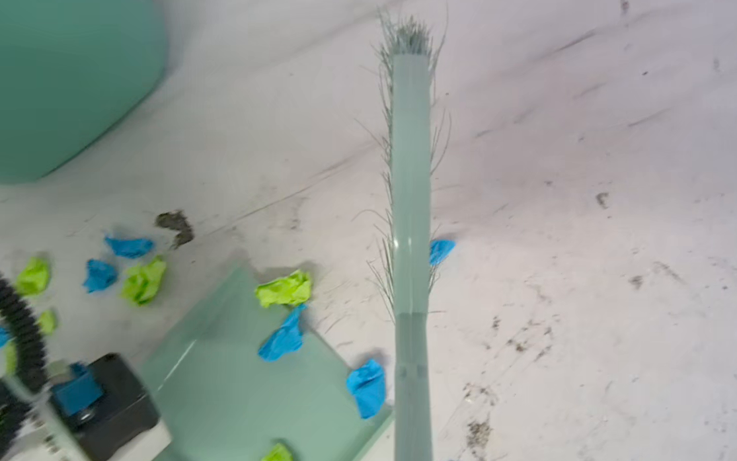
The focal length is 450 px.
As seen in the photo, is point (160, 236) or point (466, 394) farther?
point (160, 236)

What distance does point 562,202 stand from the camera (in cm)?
29.7

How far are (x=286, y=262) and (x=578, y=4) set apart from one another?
0.273 meters

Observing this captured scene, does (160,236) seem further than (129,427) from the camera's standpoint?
Yes

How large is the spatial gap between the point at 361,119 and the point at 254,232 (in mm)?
109

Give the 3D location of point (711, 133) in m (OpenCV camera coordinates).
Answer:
(0.234, -0.061, 0.290)

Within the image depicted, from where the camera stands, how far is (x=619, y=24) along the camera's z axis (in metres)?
0.319

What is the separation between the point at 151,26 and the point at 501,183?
270 millimetres

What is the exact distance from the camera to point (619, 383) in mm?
263

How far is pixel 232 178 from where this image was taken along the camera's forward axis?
34.3 cm

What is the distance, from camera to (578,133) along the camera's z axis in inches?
12.05

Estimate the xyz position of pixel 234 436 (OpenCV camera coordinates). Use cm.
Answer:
(-8.9, 13.1, 29.8)

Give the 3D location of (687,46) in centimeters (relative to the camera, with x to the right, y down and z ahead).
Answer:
(22.4, -12.0, 30.7)

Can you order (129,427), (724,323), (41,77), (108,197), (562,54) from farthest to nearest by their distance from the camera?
(108,197)
(562,54)
(41,77)
(724,323)
(129,427)

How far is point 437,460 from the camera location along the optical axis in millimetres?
271

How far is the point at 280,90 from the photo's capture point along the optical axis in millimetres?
353

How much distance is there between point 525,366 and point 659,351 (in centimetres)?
8.5

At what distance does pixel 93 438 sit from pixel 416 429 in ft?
0.535

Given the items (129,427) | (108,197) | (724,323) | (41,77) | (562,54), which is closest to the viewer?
(129,427)

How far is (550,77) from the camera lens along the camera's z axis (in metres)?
0.319

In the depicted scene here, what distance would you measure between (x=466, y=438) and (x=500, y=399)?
0.104ft

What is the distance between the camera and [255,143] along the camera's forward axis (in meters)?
0.346
